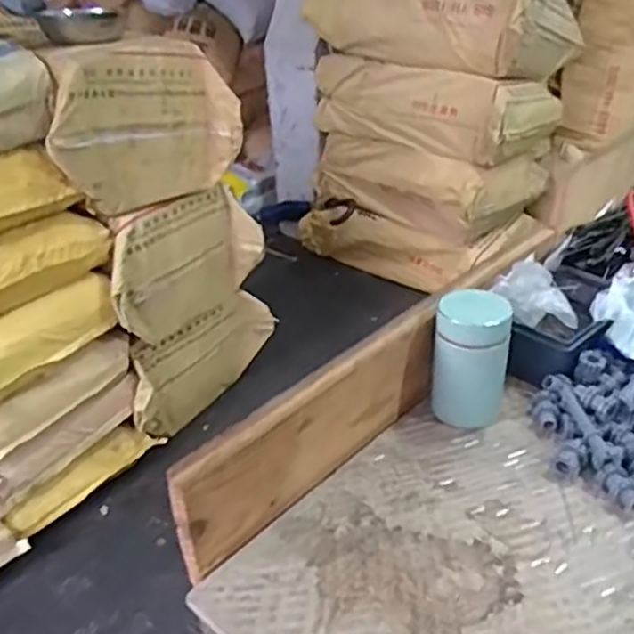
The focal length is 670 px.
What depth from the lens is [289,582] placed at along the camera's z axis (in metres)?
0.481

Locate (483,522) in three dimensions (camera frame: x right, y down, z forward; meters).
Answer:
(0.130, 0.160, 0.523)

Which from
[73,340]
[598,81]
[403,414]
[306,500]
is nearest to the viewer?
[306,500]

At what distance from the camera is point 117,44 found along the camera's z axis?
4.246ft

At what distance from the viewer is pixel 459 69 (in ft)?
6.453

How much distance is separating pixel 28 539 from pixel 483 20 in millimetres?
1720

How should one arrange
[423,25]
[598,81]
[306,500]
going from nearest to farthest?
[306,500]
[423,25]
[598,81]

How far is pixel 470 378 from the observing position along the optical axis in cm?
60.1

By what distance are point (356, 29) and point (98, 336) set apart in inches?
49.17

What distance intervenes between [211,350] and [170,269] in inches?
12.12

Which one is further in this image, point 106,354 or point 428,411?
point 106,354

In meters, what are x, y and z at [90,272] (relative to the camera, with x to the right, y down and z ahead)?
(-0.474, -0.094, 1.401)

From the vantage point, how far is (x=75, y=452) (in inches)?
58.09

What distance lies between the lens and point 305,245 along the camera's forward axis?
2.399 metres

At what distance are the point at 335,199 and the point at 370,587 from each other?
195.7 cm

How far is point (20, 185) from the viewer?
49.49 inches

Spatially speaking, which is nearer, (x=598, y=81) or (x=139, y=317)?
(x=139, y=317)

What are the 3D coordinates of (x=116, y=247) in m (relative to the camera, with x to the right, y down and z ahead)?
(-0.420, -0.146, 1.402)

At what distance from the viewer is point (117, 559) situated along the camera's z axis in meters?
1.401

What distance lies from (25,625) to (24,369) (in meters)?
0.495

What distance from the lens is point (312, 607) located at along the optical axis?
459 millimetres

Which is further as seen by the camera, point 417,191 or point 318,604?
point 417,191

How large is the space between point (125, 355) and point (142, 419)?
168mm
